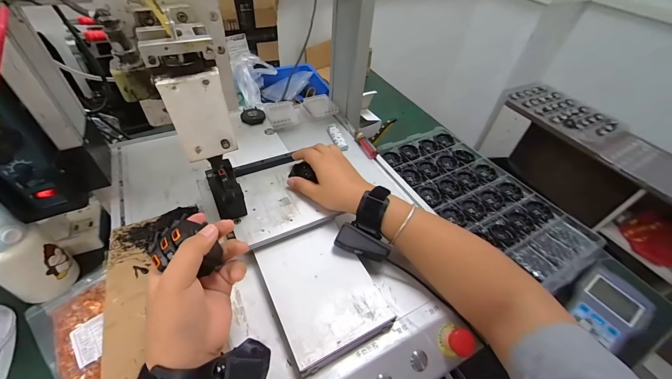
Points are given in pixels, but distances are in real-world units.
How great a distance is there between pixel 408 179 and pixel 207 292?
50.1cm

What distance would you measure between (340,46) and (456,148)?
15.33 inches

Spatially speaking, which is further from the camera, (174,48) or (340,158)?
(340,158)

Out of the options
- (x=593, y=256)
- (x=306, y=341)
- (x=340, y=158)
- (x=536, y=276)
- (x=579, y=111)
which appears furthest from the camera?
(x=579, y=111)

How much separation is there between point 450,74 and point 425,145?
872 mm

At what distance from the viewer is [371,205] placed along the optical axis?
369mm

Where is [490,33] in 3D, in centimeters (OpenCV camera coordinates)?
(62.8, -63.2, 116.8)

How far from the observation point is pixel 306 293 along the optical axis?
0.344 meters

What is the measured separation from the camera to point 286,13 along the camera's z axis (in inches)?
40.02

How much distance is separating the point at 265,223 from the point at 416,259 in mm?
204

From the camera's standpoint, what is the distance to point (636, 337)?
0.463 metres

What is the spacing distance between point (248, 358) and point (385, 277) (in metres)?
0.213

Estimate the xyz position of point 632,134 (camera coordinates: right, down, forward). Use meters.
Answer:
(1.062, -0.195, 1.029)

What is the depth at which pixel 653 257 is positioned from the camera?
1.039m

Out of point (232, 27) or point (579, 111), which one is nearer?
point (232, 27)

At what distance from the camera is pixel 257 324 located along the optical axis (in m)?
0.334

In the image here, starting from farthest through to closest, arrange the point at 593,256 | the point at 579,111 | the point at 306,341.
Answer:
1. the point at 579,111
2. the point at 593,256
3. the point at 306,341

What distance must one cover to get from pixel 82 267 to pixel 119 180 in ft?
0.653

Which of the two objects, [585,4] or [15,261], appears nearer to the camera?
[15,261]

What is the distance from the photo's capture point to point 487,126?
4.164ft

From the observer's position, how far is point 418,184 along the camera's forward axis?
64.9 cm

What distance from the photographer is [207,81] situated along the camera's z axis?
10.69 inches

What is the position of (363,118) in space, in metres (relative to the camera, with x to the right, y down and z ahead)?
(0.078, -0.201, 0.812)
